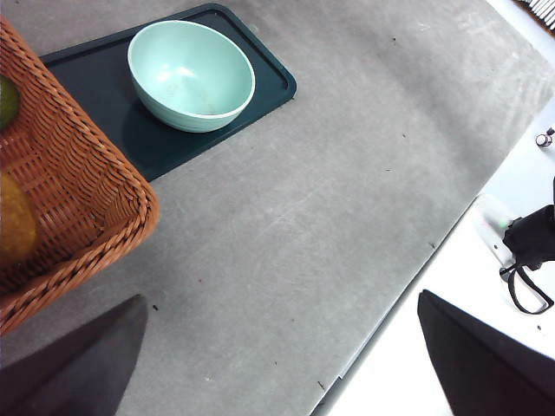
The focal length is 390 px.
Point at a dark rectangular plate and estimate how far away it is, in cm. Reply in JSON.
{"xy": [261, 87], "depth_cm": 48.2}
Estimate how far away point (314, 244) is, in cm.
41.1
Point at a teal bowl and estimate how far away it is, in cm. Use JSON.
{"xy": [192, 73], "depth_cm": 43.5}
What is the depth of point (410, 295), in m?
0.43
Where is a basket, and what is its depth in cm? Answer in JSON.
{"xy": [70, 199], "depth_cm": 33.5}
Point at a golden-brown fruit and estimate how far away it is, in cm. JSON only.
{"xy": [13, 229], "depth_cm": 26.8}
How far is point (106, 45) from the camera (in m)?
0.42
